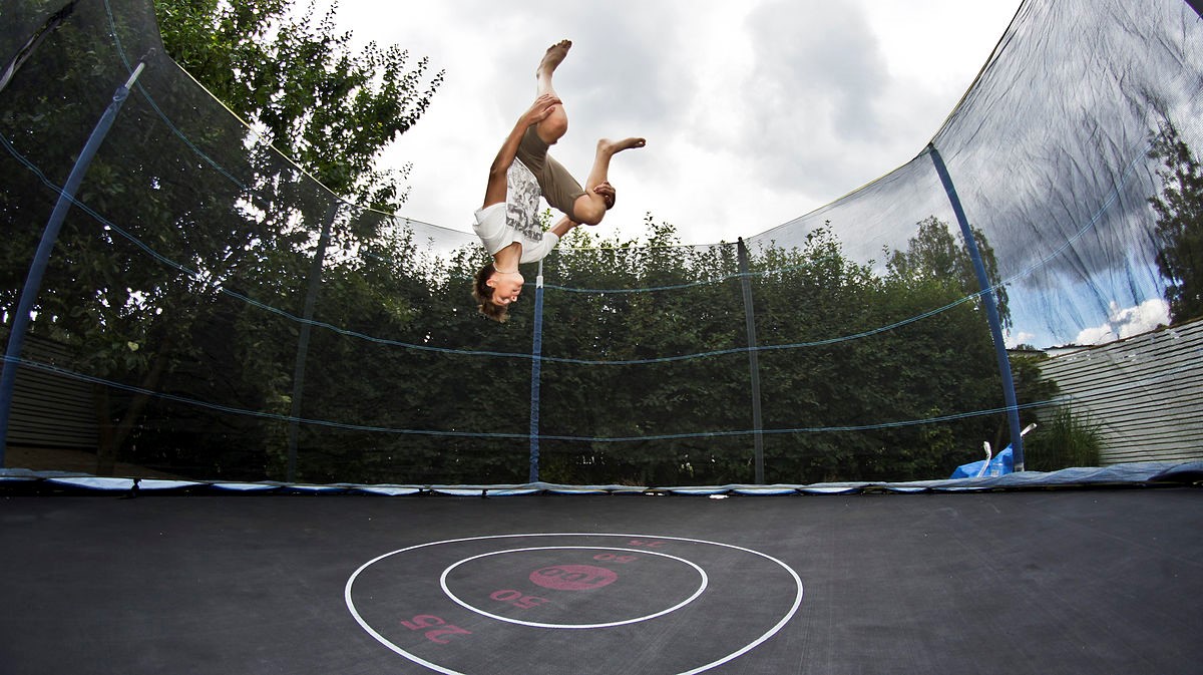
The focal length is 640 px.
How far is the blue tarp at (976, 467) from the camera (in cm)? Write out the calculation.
Edges: (950, 478), (1012, 452)
Physical size ≈ 28.7 cm
Size in the image = √((1012 − 950)² + (478 − 452)²) = 67 px
Depth = focal length × physical size / size in the image = 640 × 28.7 / 67 = 274.1 cm
